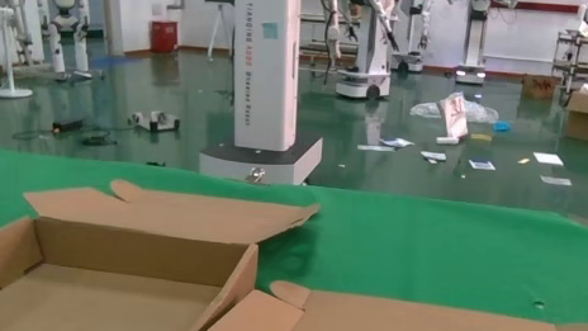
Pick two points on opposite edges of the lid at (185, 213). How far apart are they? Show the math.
True size ≈ 30.1 cm
Edges: (27, 193), (291, 227)
Size in pixels = √((291 - 27)² + (227 - 193)²) = 266 px
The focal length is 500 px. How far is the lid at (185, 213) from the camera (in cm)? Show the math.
Distance = focal length · true size / size in pixels = 500 · 30.1 / 266 = 56.6 cm
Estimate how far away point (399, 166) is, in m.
3.453
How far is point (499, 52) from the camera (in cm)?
659.7
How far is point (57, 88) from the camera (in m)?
5.038
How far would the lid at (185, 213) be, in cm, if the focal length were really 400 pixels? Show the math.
Distance = focal length · true size / size in pixels = 400 · 30.1 / 266 = 45.3 cm
